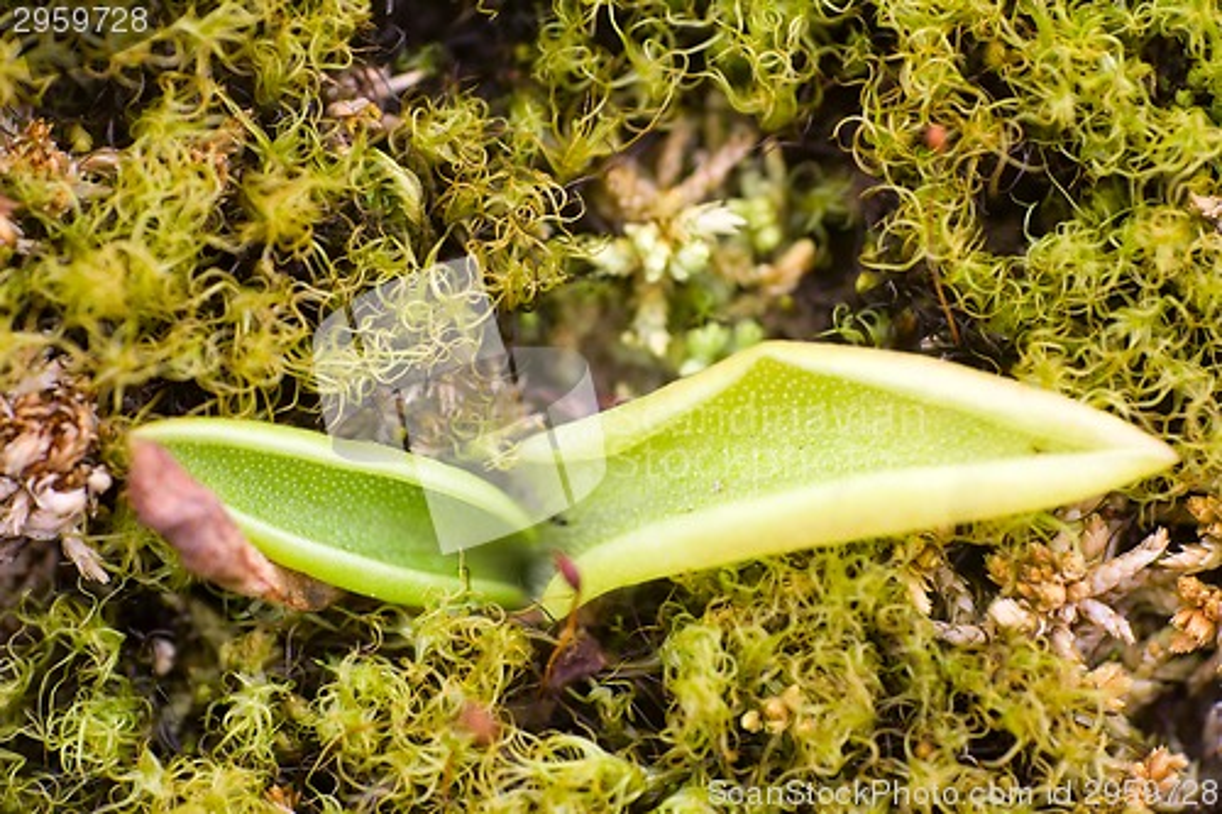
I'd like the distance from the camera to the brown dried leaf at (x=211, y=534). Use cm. 10.3
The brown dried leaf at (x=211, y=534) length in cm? 1.2
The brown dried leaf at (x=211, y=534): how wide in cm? 0.3
